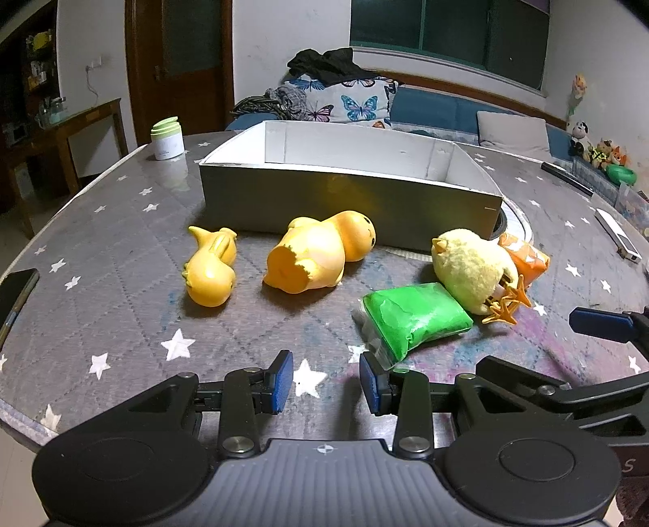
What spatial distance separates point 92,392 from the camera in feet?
0.489

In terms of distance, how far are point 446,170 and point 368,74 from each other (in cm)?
152.6

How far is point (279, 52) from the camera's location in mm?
1537

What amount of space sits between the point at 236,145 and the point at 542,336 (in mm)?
368

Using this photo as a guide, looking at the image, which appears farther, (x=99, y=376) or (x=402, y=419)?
(x=99, y=376)

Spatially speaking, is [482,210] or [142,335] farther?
[482,210]

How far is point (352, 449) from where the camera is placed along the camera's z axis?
0.197ft

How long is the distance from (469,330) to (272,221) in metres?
0.195

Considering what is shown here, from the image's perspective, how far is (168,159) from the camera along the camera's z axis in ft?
1.598

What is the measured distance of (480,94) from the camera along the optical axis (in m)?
1.860

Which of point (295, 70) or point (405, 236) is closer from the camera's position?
point (405, 236)

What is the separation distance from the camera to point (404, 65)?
75.23 inches

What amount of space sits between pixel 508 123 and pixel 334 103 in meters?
1.216

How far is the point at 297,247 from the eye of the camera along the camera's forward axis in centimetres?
19.5

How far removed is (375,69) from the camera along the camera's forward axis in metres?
1.924

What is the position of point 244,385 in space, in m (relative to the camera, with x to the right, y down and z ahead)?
(-0.027, 0.033, 0.091)

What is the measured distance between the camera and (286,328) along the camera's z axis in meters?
0.204

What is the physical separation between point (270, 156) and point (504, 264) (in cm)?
35.4

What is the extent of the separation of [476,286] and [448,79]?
2632mm

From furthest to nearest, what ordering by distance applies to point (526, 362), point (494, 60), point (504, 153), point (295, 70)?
point (494, 60) > point (295, 70) > point (504, 153) > point (526, 362)

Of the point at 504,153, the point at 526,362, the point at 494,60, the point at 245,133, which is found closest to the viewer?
the point at 526,362

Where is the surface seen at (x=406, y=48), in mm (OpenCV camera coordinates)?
(688, -2052, 1948)

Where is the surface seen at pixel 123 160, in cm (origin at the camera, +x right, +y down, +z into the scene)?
(-45.1, -27.7, 51.3)
